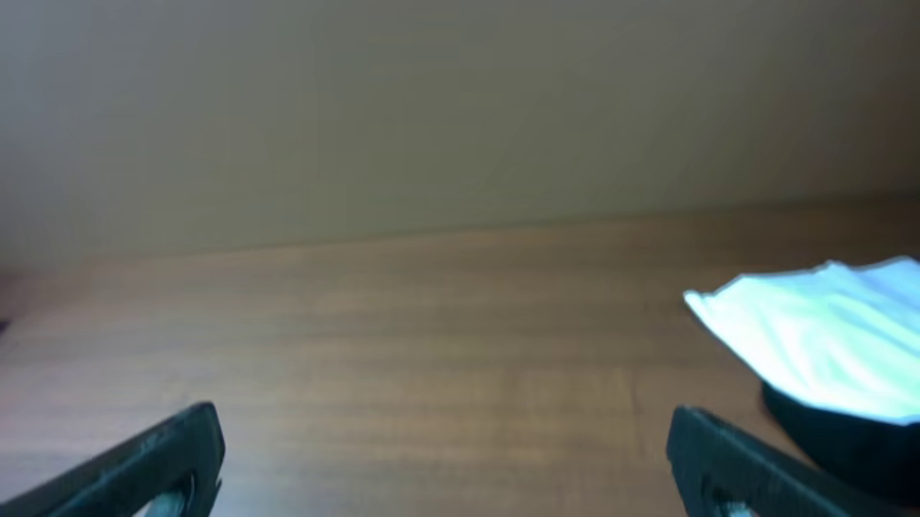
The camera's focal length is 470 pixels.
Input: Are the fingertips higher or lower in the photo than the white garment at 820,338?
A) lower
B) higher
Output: A
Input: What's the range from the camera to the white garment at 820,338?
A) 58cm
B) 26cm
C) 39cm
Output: C
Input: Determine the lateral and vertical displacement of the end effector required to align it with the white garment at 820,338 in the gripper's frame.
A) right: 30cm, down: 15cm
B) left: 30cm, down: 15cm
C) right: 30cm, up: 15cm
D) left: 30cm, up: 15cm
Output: A
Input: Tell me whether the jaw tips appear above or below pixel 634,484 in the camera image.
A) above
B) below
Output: A
